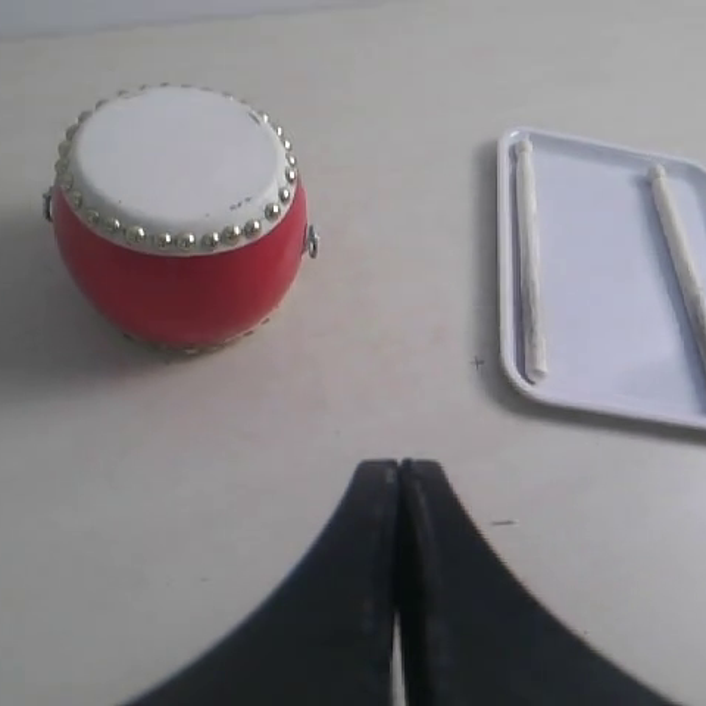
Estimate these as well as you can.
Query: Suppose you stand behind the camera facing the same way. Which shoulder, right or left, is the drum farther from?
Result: Right
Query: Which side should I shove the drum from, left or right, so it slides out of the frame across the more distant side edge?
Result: Left
